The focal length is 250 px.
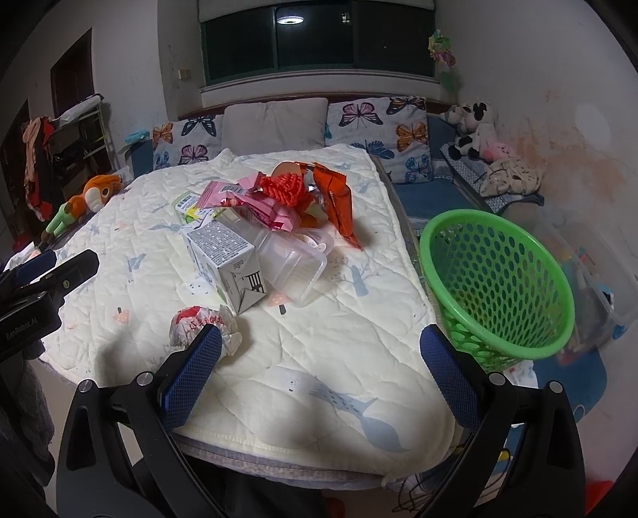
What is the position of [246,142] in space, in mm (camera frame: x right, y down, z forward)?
(-394, -604, 1159)

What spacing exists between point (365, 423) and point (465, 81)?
1.864 metres

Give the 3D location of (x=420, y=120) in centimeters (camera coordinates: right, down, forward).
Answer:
(52.5, -72.4, 108.2)

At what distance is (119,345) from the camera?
0.196 meters

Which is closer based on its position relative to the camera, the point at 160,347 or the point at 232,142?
the point at 160,347

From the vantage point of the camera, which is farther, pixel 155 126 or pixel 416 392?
pixel 155 126

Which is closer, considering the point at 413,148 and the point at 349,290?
the point at 349,290

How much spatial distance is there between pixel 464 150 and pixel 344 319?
4.147ft

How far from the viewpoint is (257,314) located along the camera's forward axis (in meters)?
0.234

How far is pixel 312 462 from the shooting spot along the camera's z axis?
0.131 meters

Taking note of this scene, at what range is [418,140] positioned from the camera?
112.1 cm

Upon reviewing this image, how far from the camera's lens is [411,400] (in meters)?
0.160

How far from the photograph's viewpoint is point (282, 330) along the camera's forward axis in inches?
8.66

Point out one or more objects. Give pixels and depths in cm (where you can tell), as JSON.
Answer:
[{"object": "orange packet", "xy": [339, 199], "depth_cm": 24.2}, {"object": "red mesh scrap", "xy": [285, 187]}, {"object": "crumpled red-and-white wrapper", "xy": [199, 325]}, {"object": "clear plastic tub", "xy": [293, 264]}, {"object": "green perforated basket", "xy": [498, 287], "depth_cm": 38.6}, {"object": "white milk carton", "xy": [227, 255], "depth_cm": 20.3}]

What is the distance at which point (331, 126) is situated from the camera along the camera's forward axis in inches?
44.29

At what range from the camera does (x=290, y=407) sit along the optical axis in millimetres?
162

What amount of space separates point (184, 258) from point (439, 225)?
1.211 ft

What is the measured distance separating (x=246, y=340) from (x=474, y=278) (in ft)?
1.399
